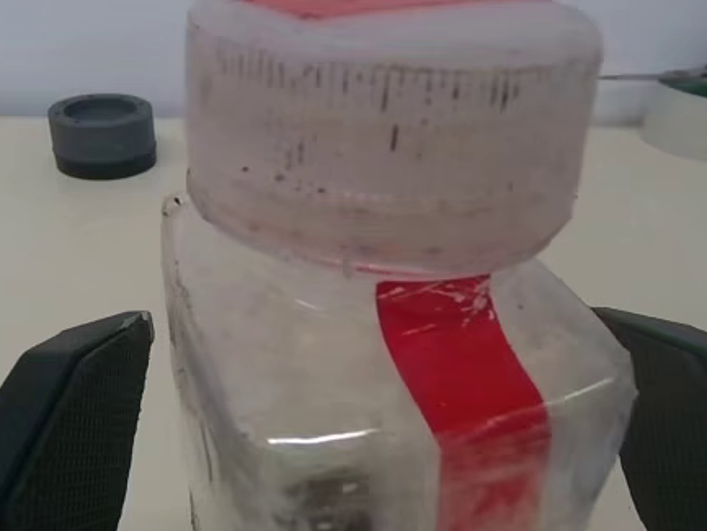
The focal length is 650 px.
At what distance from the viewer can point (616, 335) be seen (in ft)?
0.288

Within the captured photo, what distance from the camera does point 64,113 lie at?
402 mm

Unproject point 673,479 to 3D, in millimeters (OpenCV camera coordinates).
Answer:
(38, 26, 79)

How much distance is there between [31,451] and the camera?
61 mm

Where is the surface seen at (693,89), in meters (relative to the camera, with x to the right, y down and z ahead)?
(0.256, -0.133, 0.501)

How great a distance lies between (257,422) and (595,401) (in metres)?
0.041

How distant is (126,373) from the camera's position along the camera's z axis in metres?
0.088

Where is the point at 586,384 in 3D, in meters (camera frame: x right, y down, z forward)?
(0.028, 0.015, 0.080)

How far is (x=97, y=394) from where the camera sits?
7.6 cm

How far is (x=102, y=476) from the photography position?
0.076 metres

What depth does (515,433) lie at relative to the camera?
0.223 feet

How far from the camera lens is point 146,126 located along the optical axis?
1.338ft

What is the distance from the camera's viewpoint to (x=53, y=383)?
6.8cm
